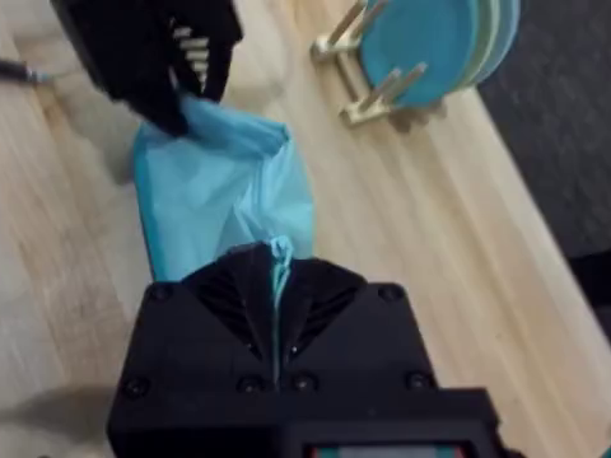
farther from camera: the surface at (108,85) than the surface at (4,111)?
no
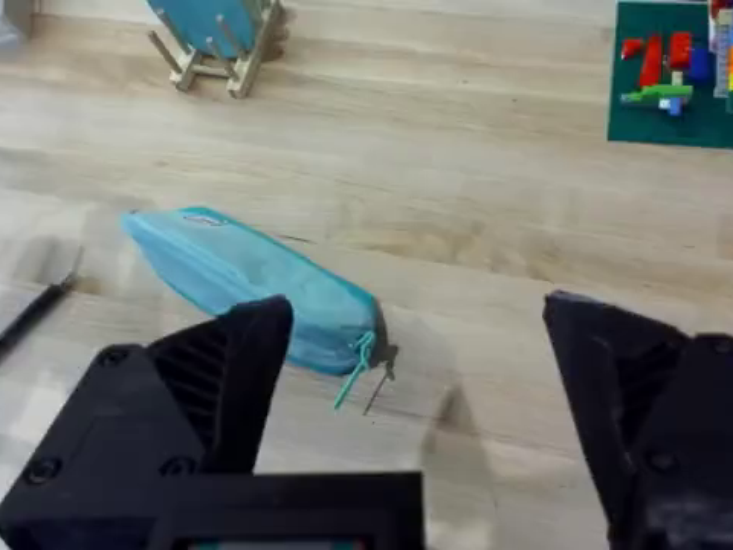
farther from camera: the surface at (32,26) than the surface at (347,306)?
yes
